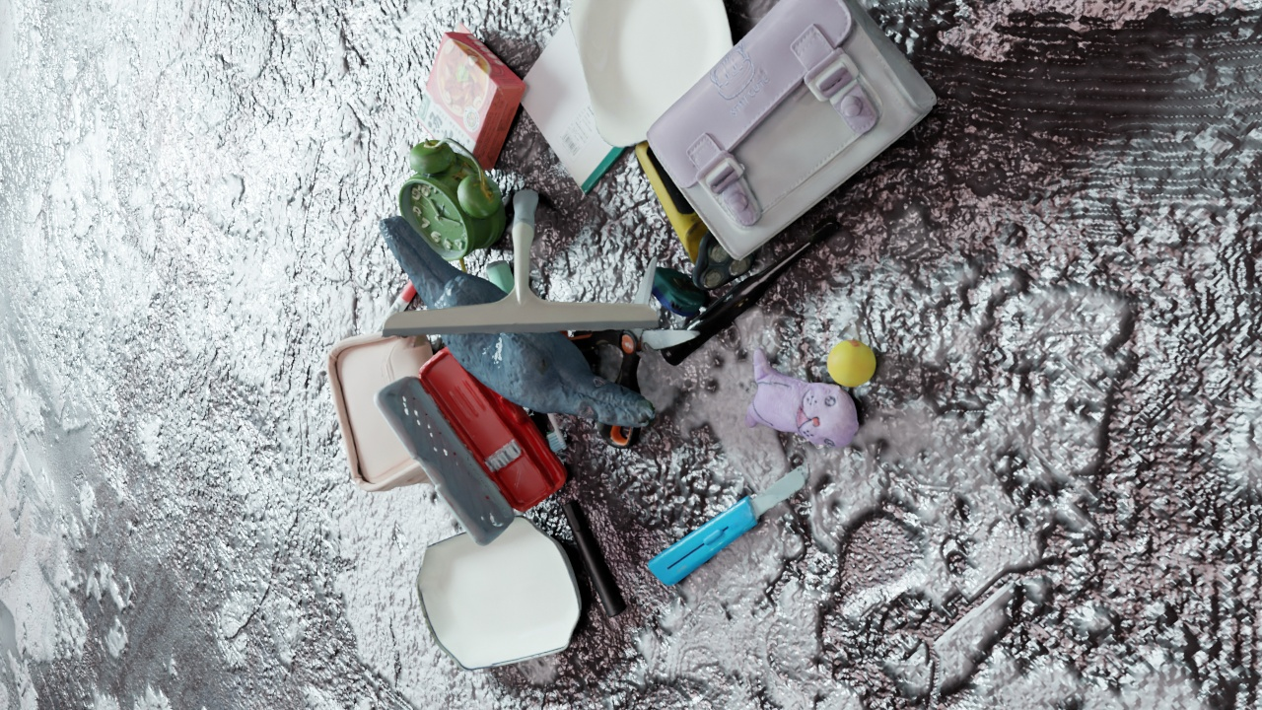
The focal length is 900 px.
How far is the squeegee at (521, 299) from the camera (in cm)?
88.8
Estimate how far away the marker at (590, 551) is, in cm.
98.3
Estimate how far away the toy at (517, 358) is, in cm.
92.0
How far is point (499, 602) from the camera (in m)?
1.050
